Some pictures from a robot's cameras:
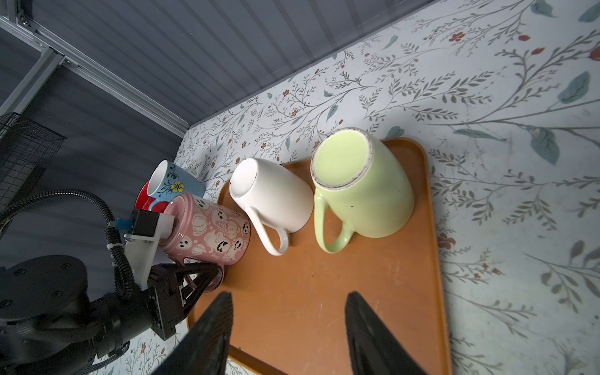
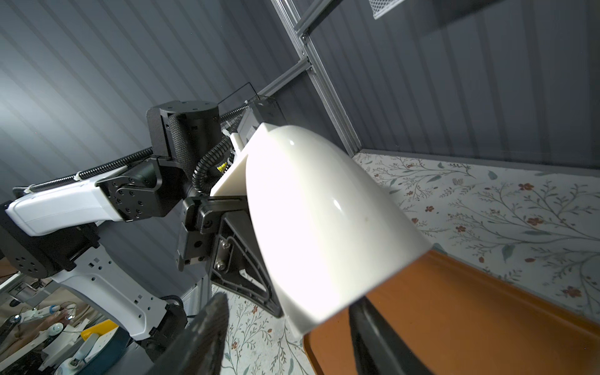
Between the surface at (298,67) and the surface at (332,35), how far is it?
15.2 cm

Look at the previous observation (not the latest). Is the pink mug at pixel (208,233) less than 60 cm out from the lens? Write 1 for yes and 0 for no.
1

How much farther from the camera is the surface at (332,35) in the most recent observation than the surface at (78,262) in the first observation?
43.1 cm

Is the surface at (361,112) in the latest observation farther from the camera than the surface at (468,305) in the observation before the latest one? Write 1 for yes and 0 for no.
1

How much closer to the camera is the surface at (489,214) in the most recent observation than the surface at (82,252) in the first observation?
23.5 cm

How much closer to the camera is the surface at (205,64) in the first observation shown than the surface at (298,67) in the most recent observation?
20.6 cm

